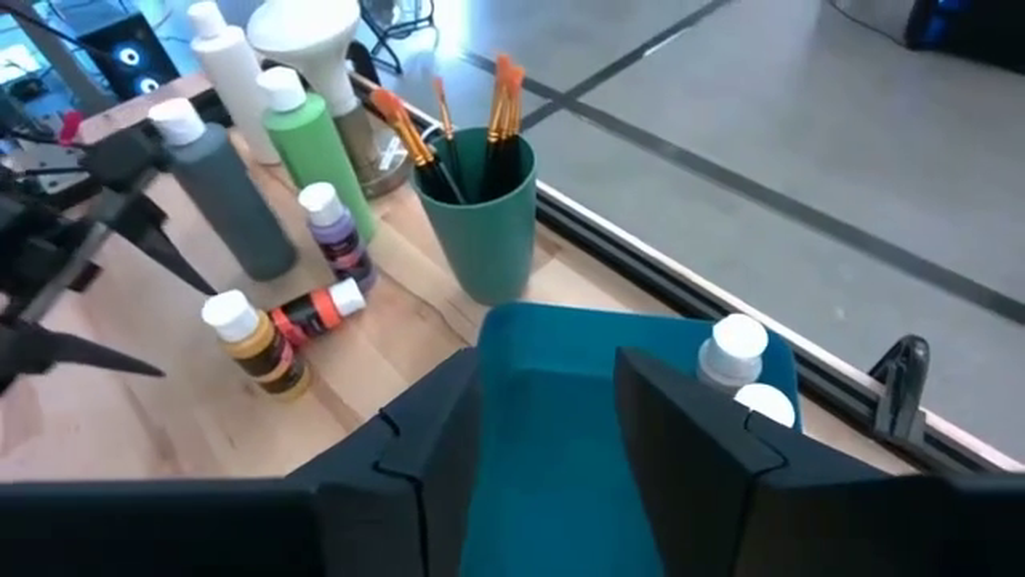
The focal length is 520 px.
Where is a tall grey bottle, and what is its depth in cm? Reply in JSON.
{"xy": [226, 178], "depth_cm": 39.3}
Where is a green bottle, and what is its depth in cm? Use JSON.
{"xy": [313, 135], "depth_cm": 39.2}
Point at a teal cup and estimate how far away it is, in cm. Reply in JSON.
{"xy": [489, 210], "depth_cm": 32.7}
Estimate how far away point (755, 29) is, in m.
2.271
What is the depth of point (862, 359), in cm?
125.1
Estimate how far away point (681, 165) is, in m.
1.753
